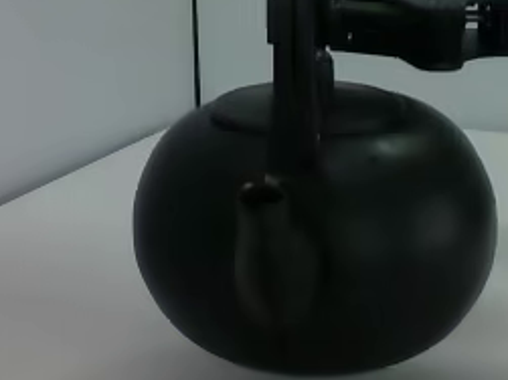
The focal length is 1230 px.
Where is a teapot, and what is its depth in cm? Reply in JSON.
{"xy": [312, 219], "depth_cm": 39.5}
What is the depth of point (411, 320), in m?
0.407
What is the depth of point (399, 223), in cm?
40.1
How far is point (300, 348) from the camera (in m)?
0.404
